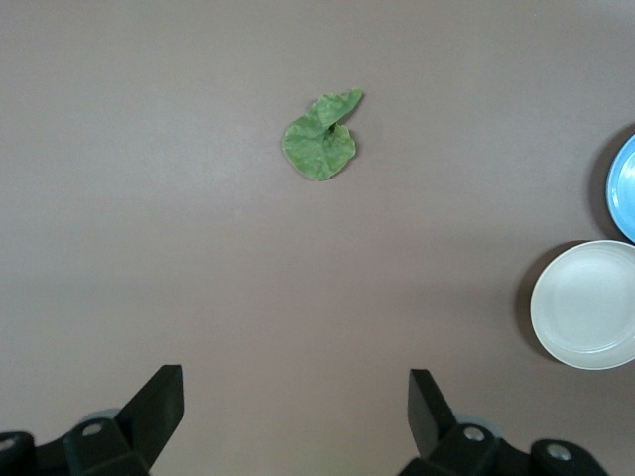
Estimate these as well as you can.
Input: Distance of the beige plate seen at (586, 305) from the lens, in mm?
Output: 580 millimetres
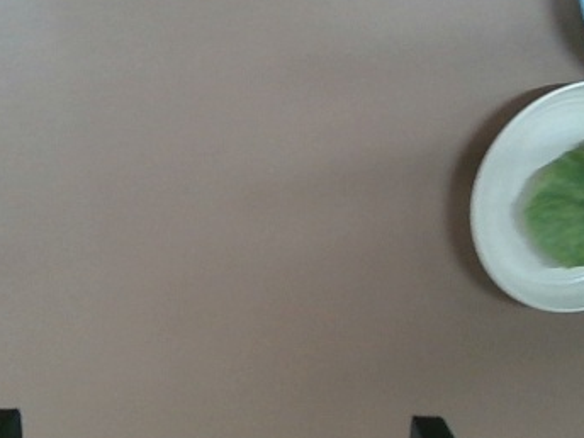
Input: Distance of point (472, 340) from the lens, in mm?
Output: 600 millimetres
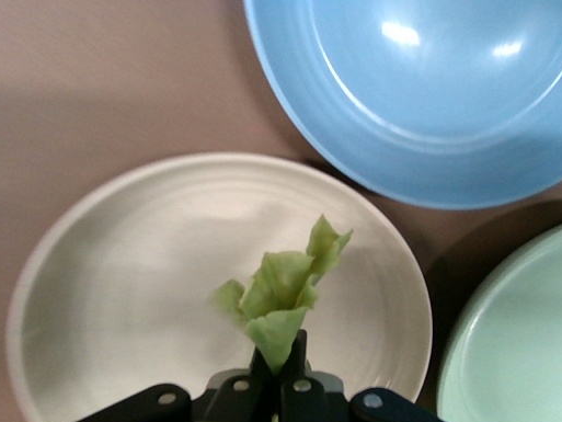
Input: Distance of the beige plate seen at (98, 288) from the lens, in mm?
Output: 209 millimetres
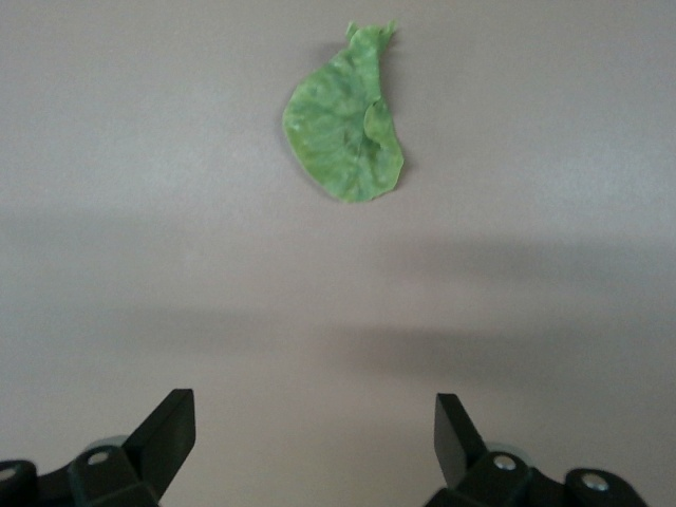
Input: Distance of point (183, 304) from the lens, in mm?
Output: 330 millimetres
